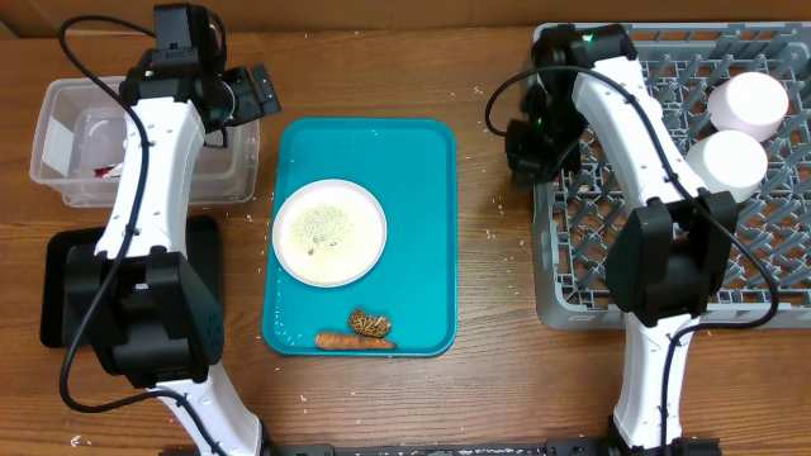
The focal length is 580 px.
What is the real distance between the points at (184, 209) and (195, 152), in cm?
7.1
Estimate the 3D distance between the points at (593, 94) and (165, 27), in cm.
45.8
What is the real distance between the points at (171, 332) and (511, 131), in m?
0.496
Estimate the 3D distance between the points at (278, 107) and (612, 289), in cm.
47.8
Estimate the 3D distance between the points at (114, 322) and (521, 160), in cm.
51.1
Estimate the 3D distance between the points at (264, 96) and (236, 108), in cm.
4.6
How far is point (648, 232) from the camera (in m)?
0.503
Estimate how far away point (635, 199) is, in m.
0.534
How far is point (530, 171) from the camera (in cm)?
77.3
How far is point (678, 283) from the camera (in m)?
0.545
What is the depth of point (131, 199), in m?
0.494
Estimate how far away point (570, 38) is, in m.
0.623
